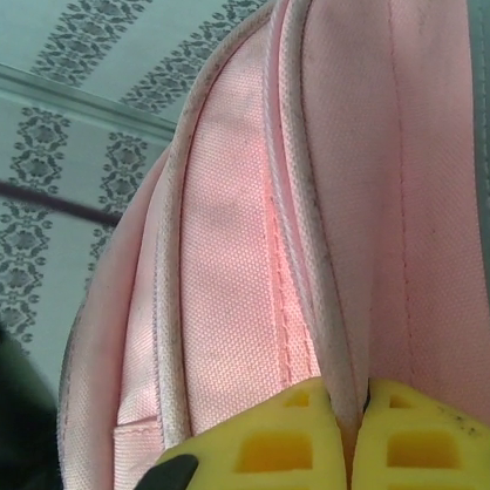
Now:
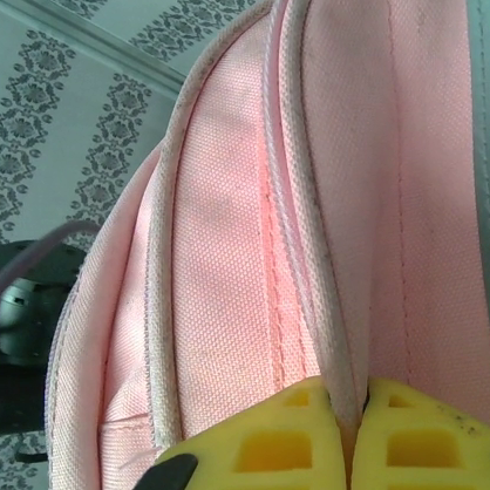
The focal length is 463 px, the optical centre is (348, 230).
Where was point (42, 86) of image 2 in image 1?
[44, 159]
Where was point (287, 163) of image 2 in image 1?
moved
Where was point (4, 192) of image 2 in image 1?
[24, 267]
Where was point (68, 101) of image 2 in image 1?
[70, 169]
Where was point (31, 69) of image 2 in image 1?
[31, 145]
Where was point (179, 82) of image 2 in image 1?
[172, 130]
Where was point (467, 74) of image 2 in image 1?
moved
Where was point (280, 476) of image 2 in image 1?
on the gripper
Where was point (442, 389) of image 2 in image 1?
moved
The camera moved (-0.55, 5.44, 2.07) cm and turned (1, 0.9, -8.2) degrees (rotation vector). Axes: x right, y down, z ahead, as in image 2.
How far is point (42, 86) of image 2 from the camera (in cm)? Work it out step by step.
Same point in image 1: (44, 159)
Lens distortion: small
Corrected for the turn = (44, 159) rotated by (-1, -0.9, 8.2) degrees = (47, 123)
Parallax in y = 123 - 86 = 37 px
Pixels from centre = 123 - 230 = -107 px
Depth = (focal length * move down - pixels from centre * move ahead) / parallax = (463 * 5.44 - (-107) * 2.07) / 37 = (2518.72 - (-221.49)) / 37 = 2740.21 / 37 = 74.1 cm
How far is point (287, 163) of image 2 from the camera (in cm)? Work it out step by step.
Same point in image 1: it moved, so can't triangulate
Depth by eye ~ 8.6 cm
